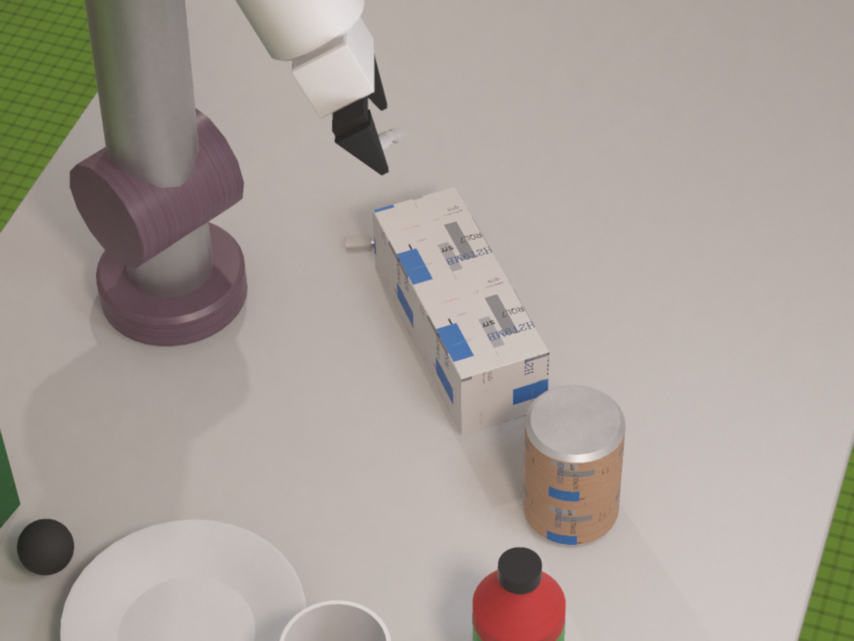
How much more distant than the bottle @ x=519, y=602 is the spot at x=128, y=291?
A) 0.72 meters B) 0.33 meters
B
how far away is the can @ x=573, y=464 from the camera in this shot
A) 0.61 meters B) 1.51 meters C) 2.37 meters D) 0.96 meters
B
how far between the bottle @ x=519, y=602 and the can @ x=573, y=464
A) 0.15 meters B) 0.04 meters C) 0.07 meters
A
